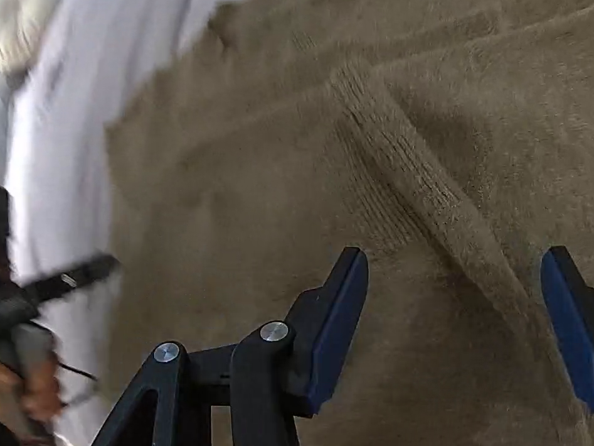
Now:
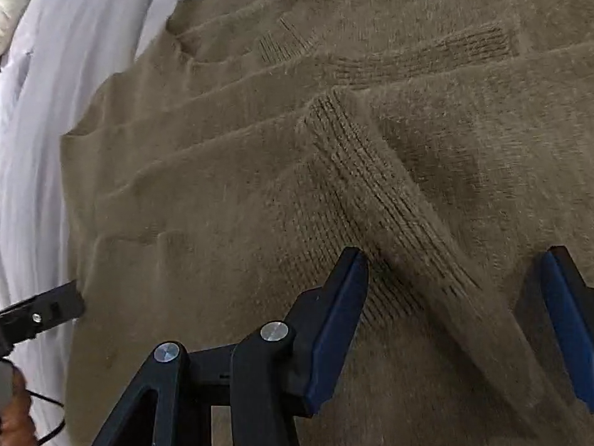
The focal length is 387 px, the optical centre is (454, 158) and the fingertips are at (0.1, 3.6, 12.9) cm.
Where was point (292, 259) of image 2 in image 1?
[320, 203]
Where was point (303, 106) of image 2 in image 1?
[330, 77]
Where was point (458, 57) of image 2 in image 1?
[452, 37]
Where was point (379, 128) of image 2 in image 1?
[390, 93]
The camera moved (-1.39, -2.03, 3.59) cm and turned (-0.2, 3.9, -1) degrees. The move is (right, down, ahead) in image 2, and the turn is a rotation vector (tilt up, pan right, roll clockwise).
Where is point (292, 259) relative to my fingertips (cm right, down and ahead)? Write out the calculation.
Same point in image 1: (320, 203)
Lens distortion: too large to triangulate
Depth ≈ 13.6 cm
Right of the camera ≈ -6.2 cm
Down from the camera ≈ 3.9 cm
From the fingertips = (right, down, depth) - fingertips = (-6.2, 3.9, 13.6) - (0.1, 3.6, 12.9) = (-6.3, 0.3, 0.7) cm
Between the fingers? no
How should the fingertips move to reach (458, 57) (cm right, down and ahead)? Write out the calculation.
Same point in image 1: (452, 37)
Lens distortion: small
With the camera's turn undone = (452, 37) rotated by (0.2, -3.9, 1) degrees = (428, 35)
Shift in x = 428 - 458 = -30 px
Pixels from centre = 428 - 454 = -26 px
Depth = (focal length * move right - pixels from centre * move ahead) / shift = (387 * (-1.39) - (-26) * 3.59) / (-30) = (-537.93 - (-93.34)) / (-30) = -444.59 / (-30) = 14.8 cm
Right of the camera = (x - centre x) * depth / focal length = (458 - 454) * 14.8 / 387 = 0.2 cm
Down from the camera = (y - centre y) * depth / focal length = (57 - 158) * 14.8 / 387 = -3.9 cm
From the fingertips = (right, down, depth) - fingertips = (0.2, -3.9, 14.8) - (0.1, 3.6, 12.9) = (0.1, -7.5, 1.9) cm
Between the fingers? no
